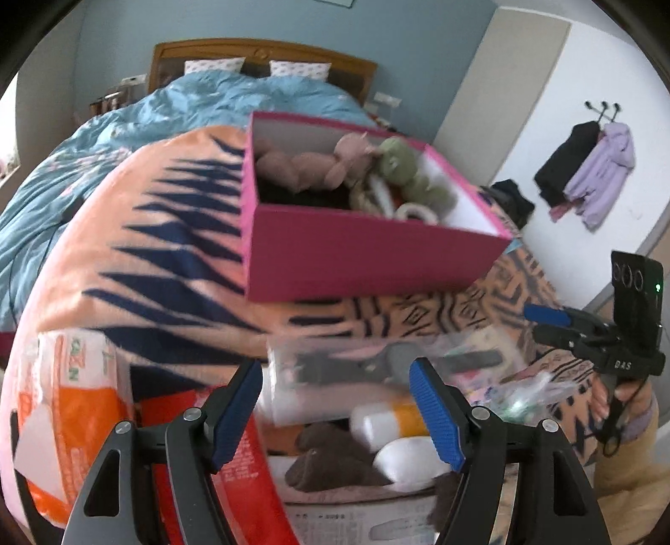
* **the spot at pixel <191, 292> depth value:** 21.9 cm
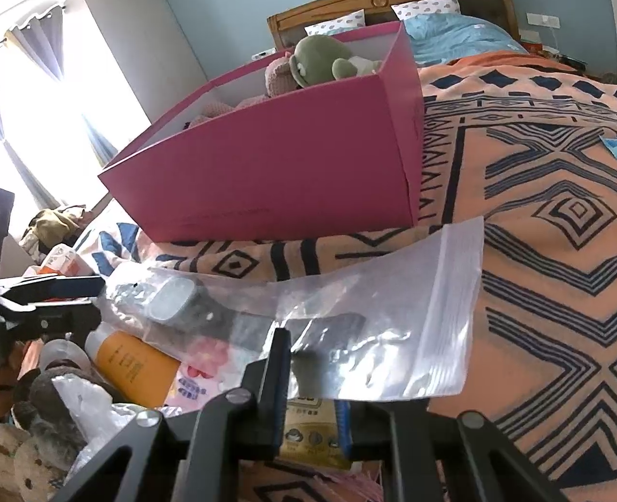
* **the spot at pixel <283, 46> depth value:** 196.8 cm
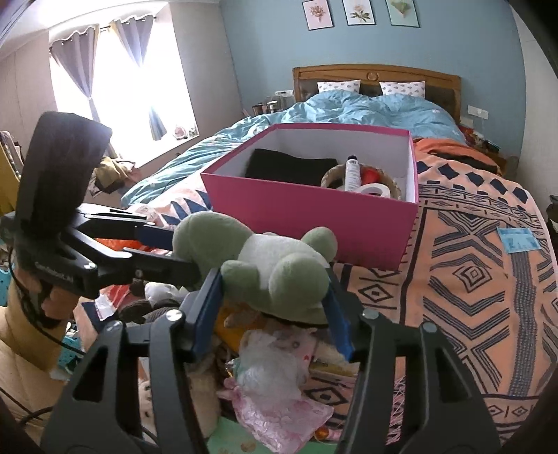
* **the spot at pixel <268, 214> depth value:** 29.0 cm
